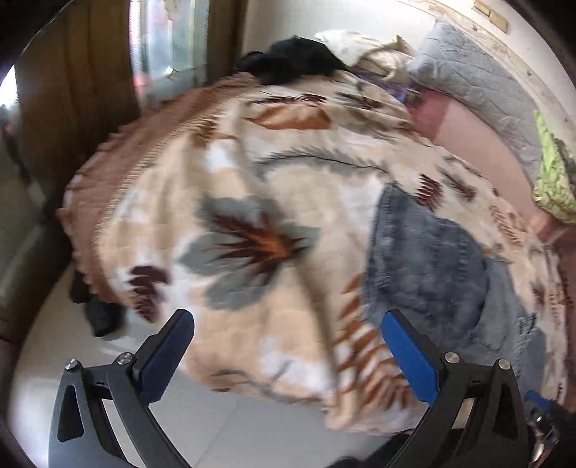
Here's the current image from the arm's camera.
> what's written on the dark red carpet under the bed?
there's no red carpet, the floor is pale tile.
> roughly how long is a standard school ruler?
about 30 cm, or 12 inches.
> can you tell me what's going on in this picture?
a robot gripper is in front of a bed with a leaf-patterned cover and some rumpled clothes lying on it, in a room with a pale tiled floor.
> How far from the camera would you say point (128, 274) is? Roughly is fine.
~186 millimetres
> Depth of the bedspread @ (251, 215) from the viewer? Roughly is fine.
~197 millimetres
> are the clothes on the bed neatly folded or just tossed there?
they're just tossed there in loose, crumpled heaps.
